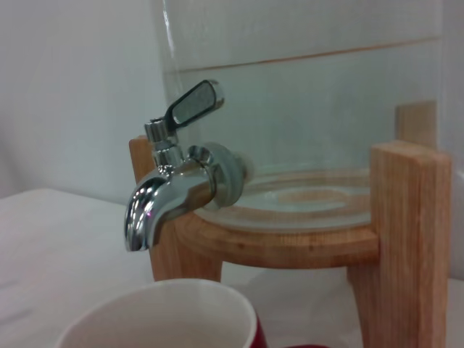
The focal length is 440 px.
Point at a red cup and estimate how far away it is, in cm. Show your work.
Pixel: (192, 313)
Opposite edges: (87, 313), (255, 313)
Span in pixels = 255 - 87 = 168 px
Physical span ≈ 7.5 cm
Depth = focal length × physical span / span in pixels = 440 × 7.5 / 168 = 19.6 cm
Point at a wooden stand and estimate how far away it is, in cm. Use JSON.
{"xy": [395, 257], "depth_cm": 18.9}
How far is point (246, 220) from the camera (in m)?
0.220
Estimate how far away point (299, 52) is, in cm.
19.3
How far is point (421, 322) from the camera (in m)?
0.187
